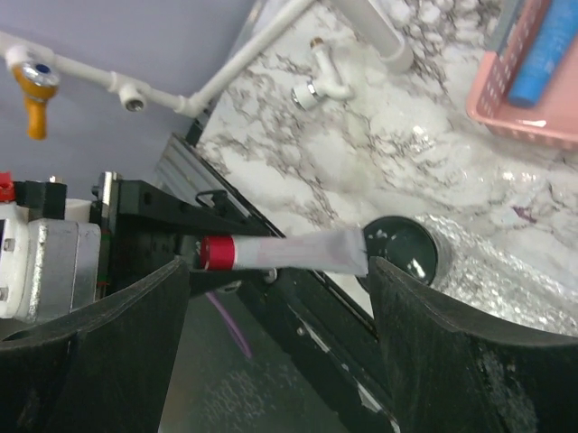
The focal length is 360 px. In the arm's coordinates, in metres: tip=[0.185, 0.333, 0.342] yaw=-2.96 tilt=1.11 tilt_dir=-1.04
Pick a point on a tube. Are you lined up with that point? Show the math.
Tube: at (558, 29)
Where the gripper would land if lowered straight down: (448, 263)
Error right in the picture ≈ 0.124 m
Error up in the picture ≈ 0.226 m
Picture right, in the arm's axes = (cos(yaw), sin(yaw)) = (cos(-2.96), sin(-2.96)) = (-0.984, -0.181)
Picture up, in the arm's axes = (-sin(yaw), cos(yaw)) = (0.181, -0.984)
Move = error right × picture right + error up × picture up = 0.124 × (-0.984, -0.181) + 0.226 × (0.181, -0.984) = (-0.081, -0.245) m
Goal = tip + move = (0.185, 0.333) + (-0.081, -0.245) = (0.104, 0.088) m
Distance to move = √((-0.081)² + (-0.245)²) = 0.258 m
Lined up (within 0.02 m)? 0.258 ≥ 0.02, so no
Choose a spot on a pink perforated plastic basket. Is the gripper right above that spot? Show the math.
Pink perforated plastic basket: at (489, 87)
Where the gripper would land if lowered straight down: (448, 263)
Error right in the picture ≈ 0.063 m
Error up in the picture ≈ 0.168 m
Picture right, in the arm's axes = (cos(yaw), sin(yaw)) = (cos(-2.96), sin(-2.96)) = (-0.984, -0.181)
Picture up, in the arm's axes = (-sin(yaw), cos(yaw)) = (0.181, -0.984)
Move = error right × picture right + error up × picture up = 0.063 × (-0.984, -0.181) + 0.168 × (0.181, -0.984) = (-0.032, -0.177) m
Goal = tip + move = (0.185, 0.333) + (-0.032, -0.177) = (0.153, 0.156) m
Distance to move = √((-0.032)² + (-0.177)²) = 0.180 m
Lined up (within 0.02 m)? 0.180 ≥ 0.02, so no
